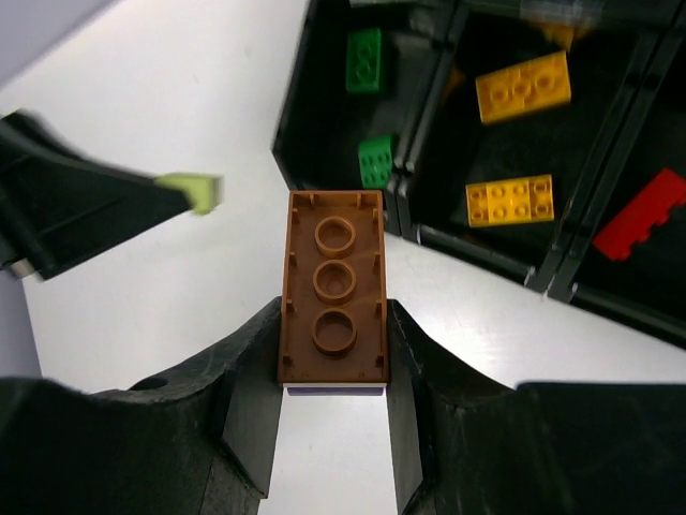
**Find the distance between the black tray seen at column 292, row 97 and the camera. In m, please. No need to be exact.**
About 0.34 m.

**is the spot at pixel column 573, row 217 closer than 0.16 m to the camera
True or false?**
false

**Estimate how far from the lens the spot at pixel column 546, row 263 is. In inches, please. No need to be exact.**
The spot at pixel column 546, row 263 sits about 11 in away.

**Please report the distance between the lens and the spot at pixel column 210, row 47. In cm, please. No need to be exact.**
The camera is 47 cm from the spot at pixel column 210, row 47.

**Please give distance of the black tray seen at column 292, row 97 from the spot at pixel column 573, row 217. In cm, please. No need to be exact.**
roughly 23 cm

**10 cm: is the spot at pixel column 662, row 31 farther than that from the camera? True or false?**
true

